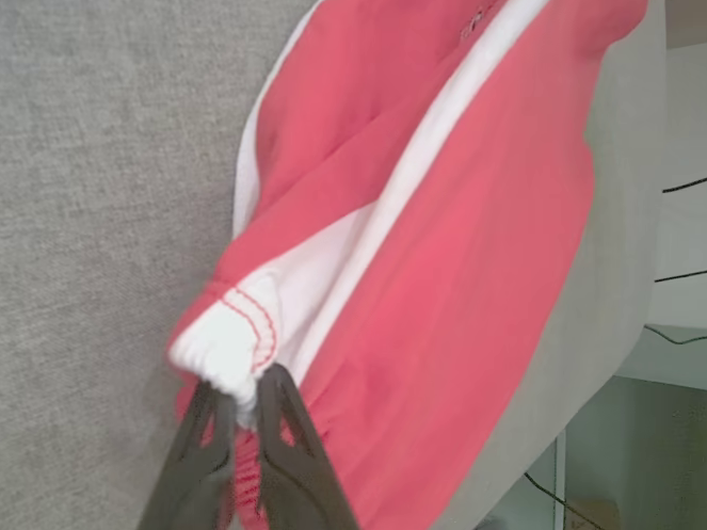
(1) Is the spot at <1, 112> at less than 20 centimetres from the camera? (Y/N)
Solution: Y
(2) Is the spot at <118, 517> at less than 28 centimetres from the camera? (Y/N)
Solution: Y
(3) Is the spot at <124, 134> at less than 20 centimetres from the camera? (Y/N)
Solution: Y
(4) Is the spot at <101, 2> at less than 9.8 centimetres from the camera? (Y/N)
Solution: N
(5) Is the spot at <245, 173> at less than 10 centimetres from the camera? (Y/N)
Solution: N
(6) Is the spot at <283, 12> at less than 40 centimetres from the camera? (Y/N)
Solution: Y
